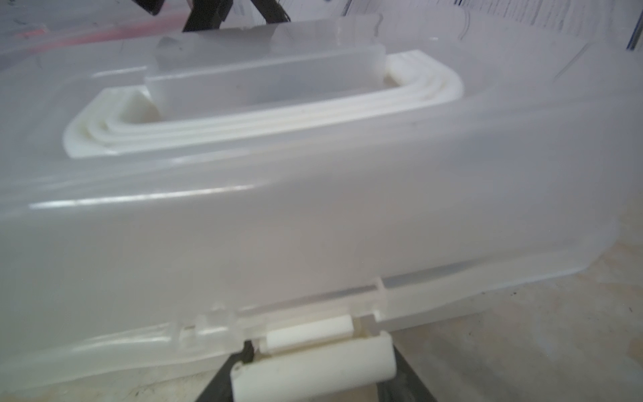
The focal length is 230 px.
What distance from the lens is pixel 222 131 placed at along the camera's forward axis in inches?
2.55

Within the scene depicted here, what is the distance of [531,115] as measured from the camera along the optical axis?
0.061m

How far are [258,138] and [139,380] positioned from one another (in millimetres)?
152

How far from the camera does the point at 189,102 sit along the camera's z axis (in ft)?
0.258

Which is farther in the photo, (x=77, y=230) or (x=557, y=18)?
(x=557, y=18)

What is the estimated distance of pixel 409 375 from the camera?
2.77 inches

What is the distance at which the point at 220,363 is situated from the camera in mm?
127

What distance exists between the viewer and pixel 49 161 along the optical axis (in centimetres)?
5.7

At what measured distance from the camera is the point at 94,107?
2.79 inches

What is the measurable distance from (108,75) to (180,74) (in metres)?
0.032

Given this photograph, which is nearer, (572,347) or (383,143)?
(383,143)

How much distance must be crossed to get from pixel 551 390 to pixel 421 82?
0.159 metres

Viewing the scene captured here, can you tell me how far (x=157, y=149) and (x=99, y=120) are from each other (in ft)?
0.084

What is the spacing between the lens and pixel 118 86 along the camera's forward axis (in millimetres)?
79

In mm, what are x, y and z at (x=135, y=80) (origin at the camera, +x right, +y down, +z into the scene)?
(-67, -44, 84)

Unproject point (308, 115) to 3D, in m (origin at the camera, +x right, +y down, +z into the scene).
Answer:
(-0.003, -0.026, 0.068)

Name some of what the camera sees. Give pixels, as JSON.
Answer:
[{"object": "white latch", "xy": [312, 369]}]

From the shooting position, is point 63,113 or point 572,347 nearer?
point 63,113
